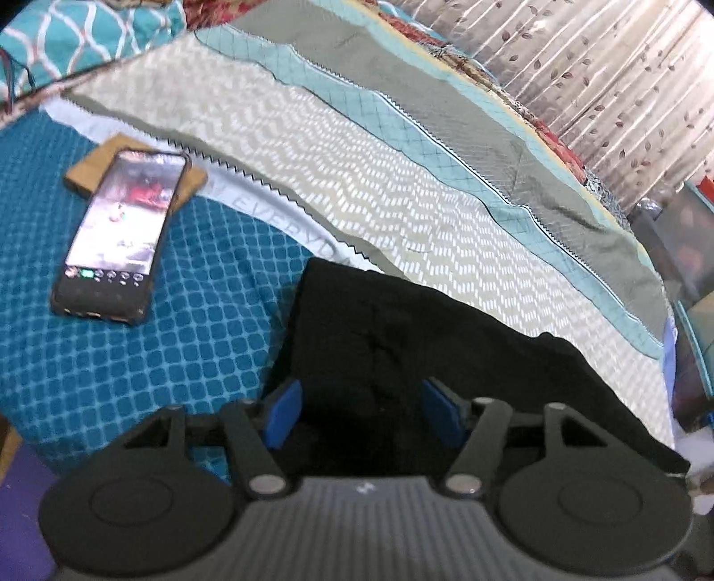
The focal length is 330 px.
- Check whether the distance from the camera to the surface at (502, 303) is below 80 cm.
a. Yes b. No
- a
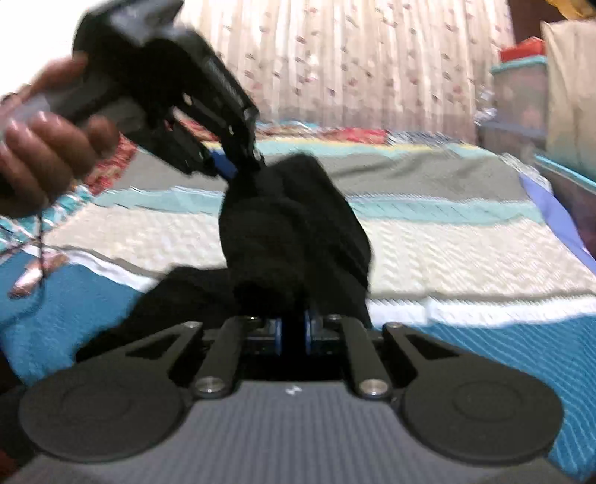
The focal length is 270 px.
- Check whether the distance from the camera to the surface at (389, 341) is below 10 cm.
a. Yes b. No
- a
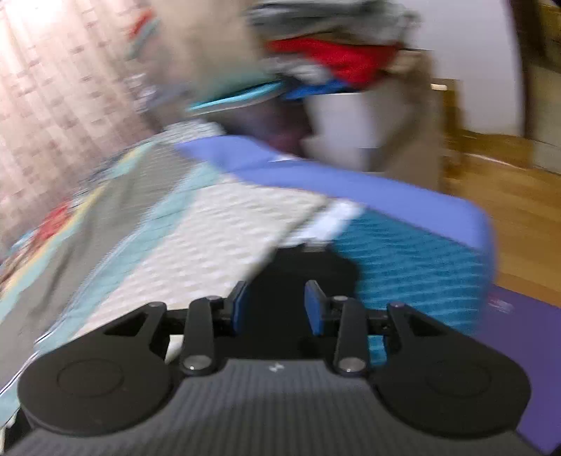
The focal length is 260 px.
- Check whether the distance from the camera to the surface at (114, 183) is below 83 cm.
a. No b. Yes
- b
